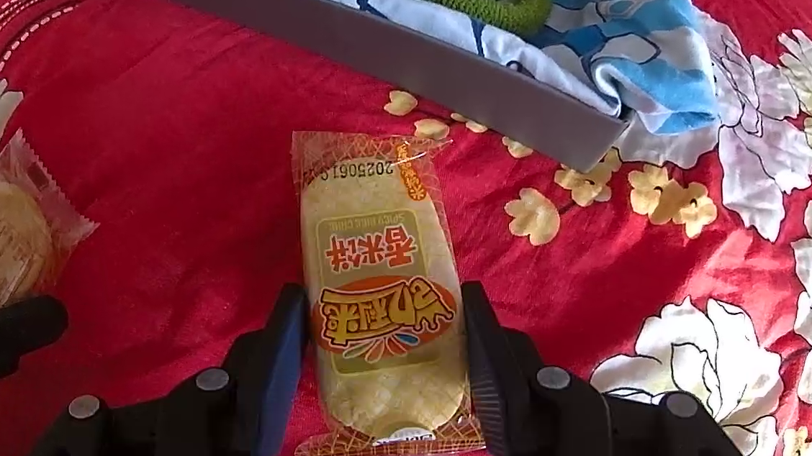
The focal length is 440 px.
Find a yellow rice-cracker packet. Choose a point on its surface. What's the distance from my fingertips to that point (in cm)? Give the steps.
Where the fingertips would meet: at (389, 302), depth: about 12.9 cm
Yellow rice-cracker packet: at (382, 283), depth: about 10.8 cm
Ahead = object depth - fingertip depth = 10.8 - 12.9 = -2.1 cm
Right of the fingertips: about -0.2 cm
Down from the fingertips: about -1.1 cm
Distance = sqrt(ahead^2 + right^2 + down^2) = sqrt((-2.1)^2 + (-0.2)^2 + (-1.1)^2) = 2.4 cm
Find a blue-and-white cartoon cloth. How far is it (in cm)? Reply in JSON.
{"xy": [618, 42], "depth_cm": 15.1}
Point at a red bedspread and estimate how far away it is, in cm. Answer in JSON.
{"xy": [158, 114], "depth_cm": 18.2}
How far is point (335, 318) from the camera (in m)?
0.104
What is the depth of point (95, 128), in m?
0.178
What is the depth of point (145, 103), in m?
0.185
